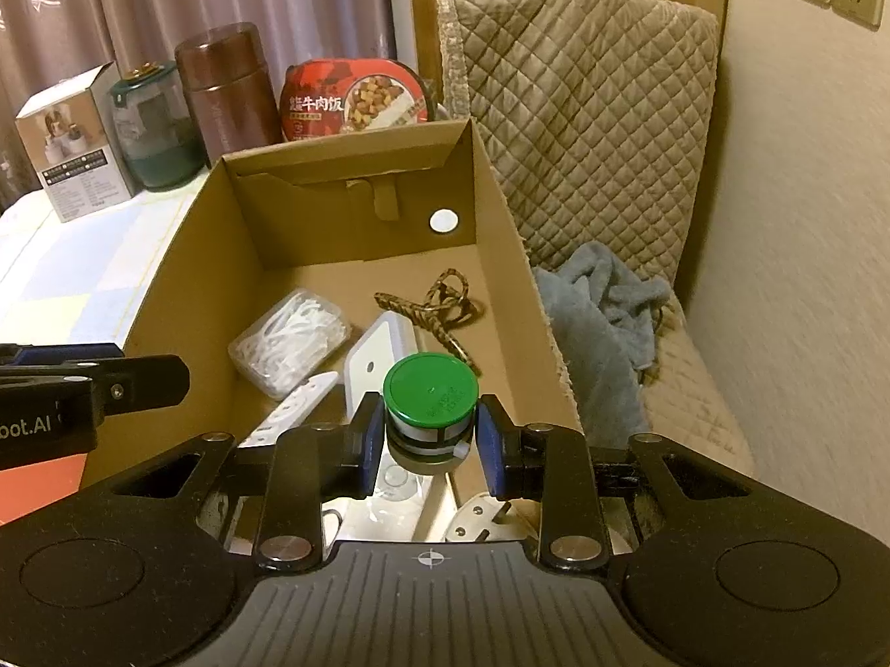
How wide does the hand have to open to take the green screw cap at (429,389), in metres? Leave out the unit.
0.027
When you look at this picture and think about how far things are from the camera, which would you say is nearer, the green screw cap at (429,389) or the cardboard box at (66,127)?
green screw cap
